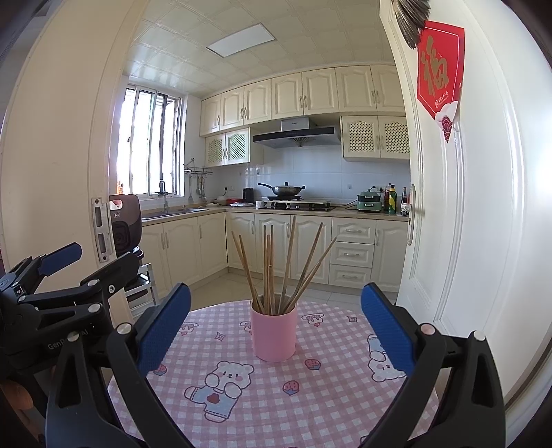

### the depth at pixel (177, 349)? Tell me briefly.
Looks like 0.34 m.

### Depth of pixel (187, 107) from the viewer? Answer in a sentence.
Pixel (187, 107) sits about 2.34 m away.

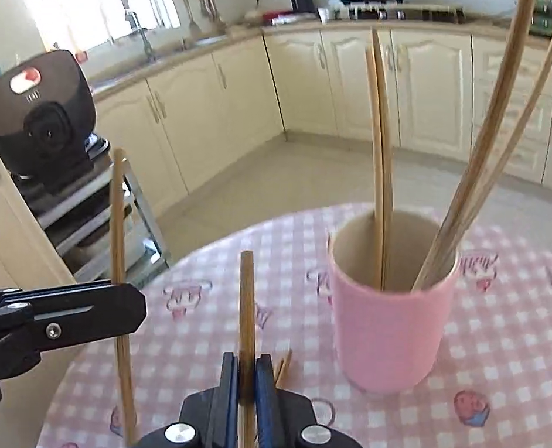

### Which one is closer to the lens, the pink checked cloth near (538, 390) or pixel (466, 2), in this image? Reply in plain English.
The pink checked cloth near (538, 390), by the look of it.

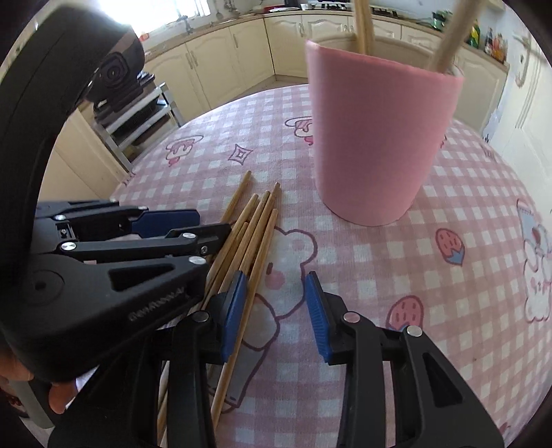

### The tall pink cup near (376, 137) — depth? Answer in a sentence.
The depth is 0.08 m.

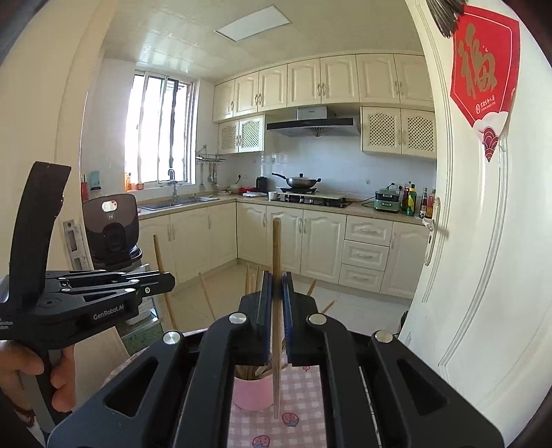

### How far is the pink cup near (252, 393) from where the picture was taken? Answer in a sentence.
The depth is 0.24 m.

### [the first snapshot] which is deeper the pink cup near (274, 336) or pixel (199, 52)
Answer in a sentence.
The farther one is pixel (199, 52).

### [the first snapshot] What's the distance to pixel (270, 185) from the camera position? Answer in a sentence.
It's 2.67 m away.

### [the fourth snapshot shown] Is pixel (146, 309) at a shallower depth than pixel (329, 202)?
yes

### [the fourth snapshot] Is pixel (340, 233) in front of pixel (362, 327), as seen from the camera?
no

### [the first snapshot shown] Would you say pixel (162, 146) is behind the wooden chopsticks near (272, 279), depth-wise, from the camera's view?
yes

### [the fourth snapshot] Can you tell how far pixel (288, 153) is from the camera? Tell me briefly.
2.46 m from the camera.

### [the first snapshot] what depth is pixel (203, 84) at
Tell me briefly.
Depth: 2.10 m.

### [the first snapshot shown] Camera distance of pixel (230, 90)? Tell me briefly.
Roughly 2.29 m from the viewpoint.

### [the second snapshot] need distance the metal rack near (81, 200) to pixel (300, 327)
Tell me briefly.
Around 0.71 m.

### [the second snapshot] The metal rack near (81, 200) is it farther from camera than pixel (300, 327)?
yes

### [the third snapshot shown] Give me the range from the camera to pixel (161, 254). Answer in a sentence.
That's 0.08 m.

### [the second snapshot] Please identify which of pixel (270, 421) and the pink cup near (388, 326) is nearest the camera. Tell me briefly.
Should be pixel (270, 421).

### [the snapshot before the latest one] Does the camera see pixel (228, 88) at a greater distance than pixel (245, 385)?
yes

